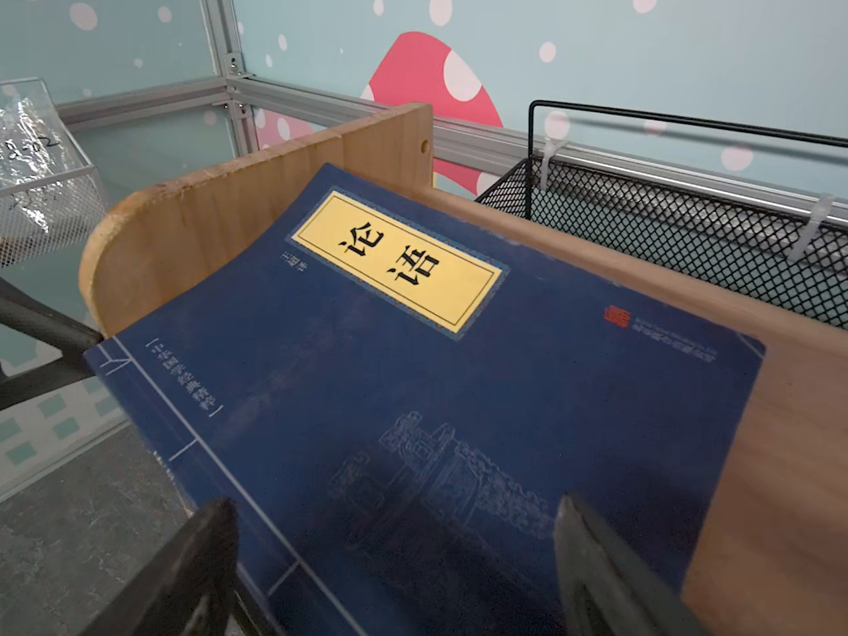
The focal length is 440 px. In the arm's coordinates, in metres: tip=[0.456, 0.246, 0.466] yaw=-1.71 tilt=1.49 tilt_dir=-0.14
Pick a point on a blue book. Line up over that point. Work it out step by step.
Blue book: pixel (399, 380)
Going straight down, the gripper lands at: (390, 570)
Offset right in the image ≈ 0.003 m
Offset up in the image ≈ 0.049 m
Image right, in the arm's axes = (cos(yaw), sin(yaw)) = (cos(-1.71), sin(-1.71)) = (-0.139, -0.990)
Image up, in the arm's axes = (-sin(yaw), cos(yaw)) = (0.990, -0.139)
Move = offset right × image right + offset up × image up = 0.003 × (-0.139, -0.990) + 0.049 × (0.990, -0.139) = (0.048, -0.010) m
Goal = tip + move = (0.456, 0.246) + (0.048, -0.010) = (0.504, 0.236) m
Distance to move = √(0.048² + (-0.010)²) = 0.049 m
Lined up already (within 0.02 m)? 0.049 ≥ 0.02, so no
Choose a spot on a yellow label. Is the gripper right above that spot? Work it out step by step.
Yellow label: pixel (429, 276)
Going straight down, the gripper lands at: (390, 570)
Offset right in the image ≈ 0.016 m
Offset up in the image ≈ 0.090 m
Image right, in the arm's axes = (cos(yaw), sin(yaw)) = (cos(-1.71), sin(-1.71)) = (-0.139, -0.990)
Image up, in the arm's axes = (-sin(yaw), cos(yaw)) = (0.990, -0.139)
Move = offset right × image right + offset up × image up = 0.016 × (-0.139, -0.990) + 0.090 × (0.990, -0.139) = (0.087, -0.028) m
Goal = tip + move = (0.456, 0.246) + (0.087, -0.028) = (0.543, 0.218) m
Distance to move = √(0.087² + (-0.028)²) = 0.091 m
Lined up (within 0.02 m)? 0.091 ≥ 0.02, so no
